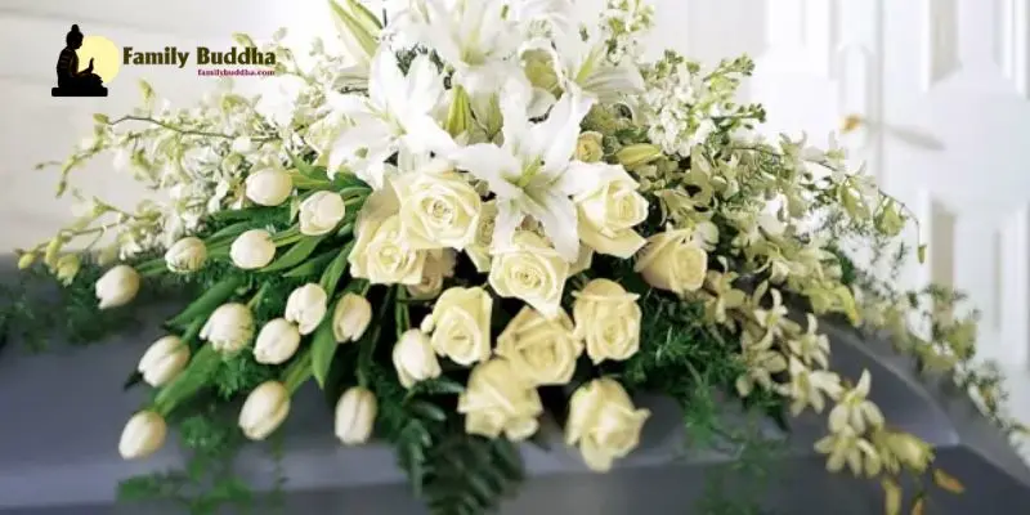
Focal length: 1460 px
Edge to edge, the white lily at pixel column 537, row 169 spans 0.15 metres.
The breadth of the white rose at pixel column 603, row 422 is about 0.07 metres.
